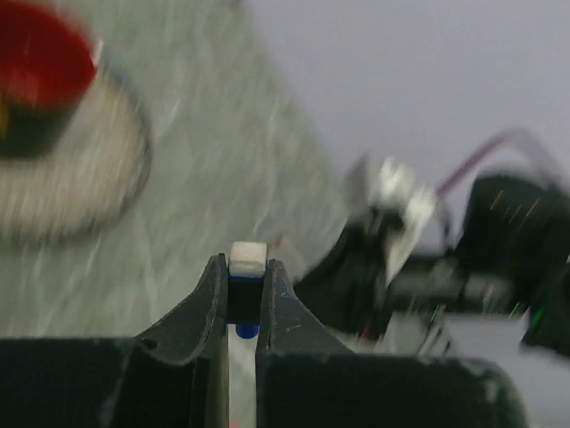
Compared to the point at [42, 99], how much farther from the lens is the point at [411, 107]? Roughly is fine. Use a full sentence.
The depth of the point at [411, 107] exceeds that of the point at [42, 99] by 38 cm.

I need to know which of the point at [206, 393] and the point at [199, 0] is farther from the camera. Use a full sentence.
Looking at the point at [206, 393] and the point at [199, 0], the one further back is the point at [199, 0].

Compared to the point at [534, 126], how much farther from the lens is the point at [524, 358]? Roughly is fine. Use a full sentence.
The point at [524, 358] is more remote from the camera than the point at [534, 126] by 12 cm.

How long would a straight line from the point at [524, 358] to the point at [206, 393] be? Roughly is fine. Use a full sentence.
From the point at [524, 358] to the point at [206, 393] it is 82 cm.

I'm checking: the point at [439, 304] further than 56 cm from the camera? Write 1 for yes and 0 for no.
0

